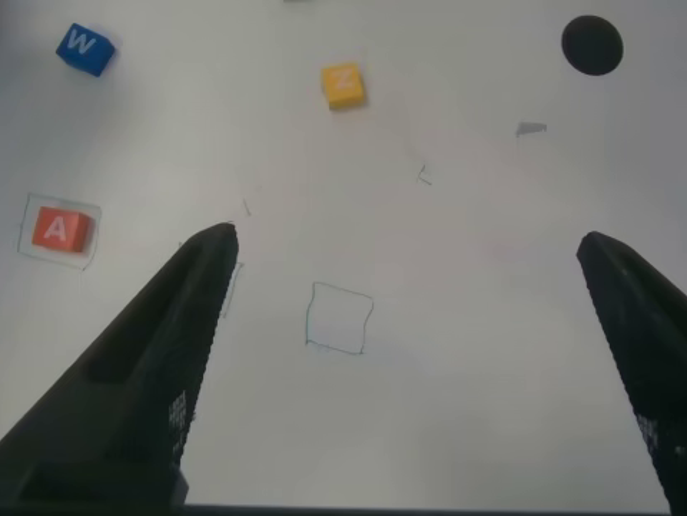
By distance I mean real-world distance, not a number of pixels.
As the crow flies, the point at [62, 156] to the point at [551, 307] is 42 cm.
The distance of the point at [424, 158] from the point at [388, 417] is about 21 cm.
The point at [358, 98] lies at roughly 38 cm from the camera.
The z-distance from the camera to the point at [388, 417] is 36 cm.
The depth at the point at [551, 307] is 38 cm.
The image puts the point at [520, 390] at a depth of 37 cm.
